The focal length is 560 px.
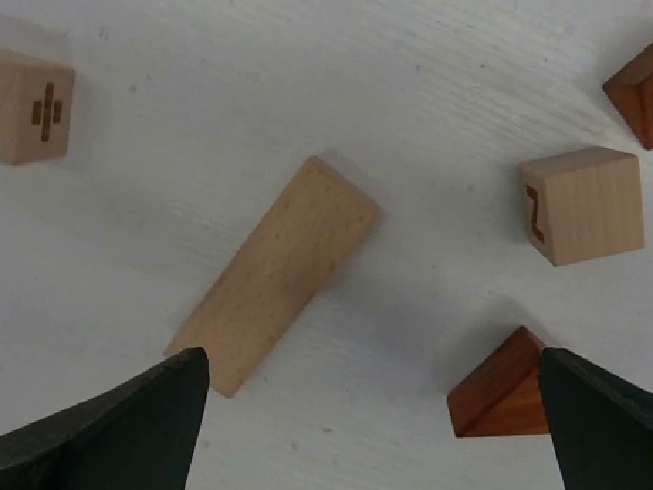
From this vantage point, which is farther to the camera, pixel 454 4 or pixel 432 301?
pixel 432 301

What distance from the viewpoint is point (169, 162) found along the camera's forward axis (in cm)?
20.3

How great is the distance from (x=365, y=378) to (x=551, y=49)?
0.135 meters

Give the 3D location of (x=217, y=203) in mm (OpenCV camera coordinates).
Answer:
(-38, -14, 204)

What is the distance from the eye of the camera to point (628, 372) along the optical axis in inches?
8.10

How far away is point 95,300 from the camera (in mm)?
219

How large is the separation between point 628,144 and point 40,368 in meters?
0.237

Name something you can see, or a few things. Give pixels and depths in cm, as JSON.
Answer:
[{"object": "long pale block", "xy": [276, 276], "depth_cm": 20.4}, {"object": "reddish wedge", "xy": [500, 391], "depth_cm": 18.5}]

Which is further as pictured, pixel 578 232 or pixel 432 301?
pixel 432 301

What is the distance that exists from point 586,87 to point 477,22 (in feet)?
0.140

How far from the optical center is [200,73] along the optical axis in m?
0.195

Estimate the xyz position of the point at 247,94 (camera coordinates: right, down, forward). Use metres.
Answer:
(-0.026, -0.050, 0.195)

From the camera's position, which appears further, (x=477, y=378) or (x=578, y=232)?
(x=477, y=378)

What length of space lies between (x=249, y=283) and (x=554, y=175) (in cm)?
11.1

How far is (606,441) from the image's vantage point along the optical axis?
0.330 feet

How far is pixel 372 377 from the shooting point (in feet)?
0.706

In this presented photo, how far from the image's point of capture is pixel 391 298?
20.7 cm

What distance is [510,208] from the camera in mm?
194
